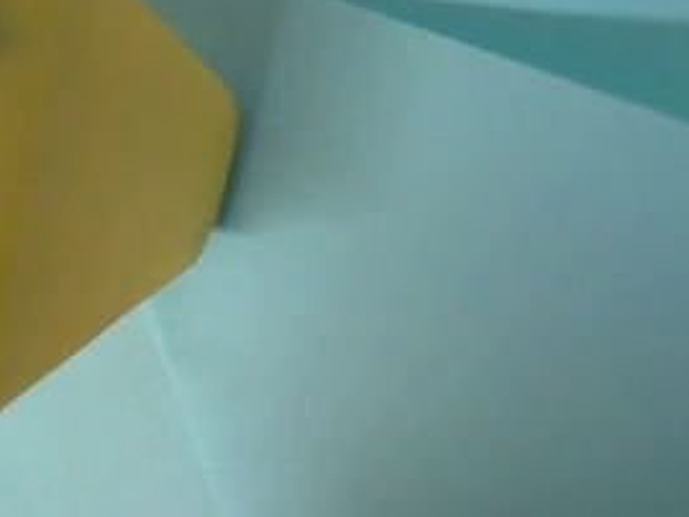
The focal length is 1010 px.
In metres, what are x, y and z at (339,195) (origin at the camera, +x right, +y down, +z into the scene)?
(-0.001, -0.005, 0.093)

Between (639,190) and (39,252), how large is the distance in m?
0.047

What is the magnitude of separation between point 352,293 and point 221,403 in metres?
0.018

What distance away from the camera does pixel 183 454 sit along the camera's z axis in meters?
0.101

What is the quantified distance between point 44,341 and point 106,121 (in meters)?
0.016

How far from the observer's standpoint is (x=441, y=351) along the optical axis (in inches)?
3.57

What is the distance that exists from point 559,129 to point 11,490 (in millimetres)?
70

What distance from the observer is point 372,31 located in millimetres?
91

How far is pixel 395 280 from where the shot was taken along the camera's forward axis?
0.092m

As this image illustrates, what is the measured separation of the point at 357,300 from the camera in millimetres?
93

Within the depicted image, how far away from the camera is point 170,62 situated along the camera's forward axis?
0.079 meters

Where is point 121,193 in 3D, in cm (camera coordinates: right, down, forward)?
(-1.7, -0.5, 7.6)

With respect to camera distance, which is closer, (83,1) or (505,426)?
(83,1)

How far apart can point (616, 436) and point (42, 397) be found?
0.195 ft

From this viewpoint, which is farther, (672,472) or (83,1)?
(672,472)

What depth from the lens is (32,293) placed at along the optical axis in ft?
0.221

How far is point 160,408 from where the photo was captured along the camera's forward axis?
0.101 meters

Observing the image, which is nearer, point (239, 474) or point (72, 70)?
point (72, 70)

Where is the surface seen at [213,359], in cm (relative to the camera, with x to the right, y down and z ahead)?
(-1.3, 1.0, 9.9)

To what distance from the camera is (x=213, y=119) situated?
8.9 cm

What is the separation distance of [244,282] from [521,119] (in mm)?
29
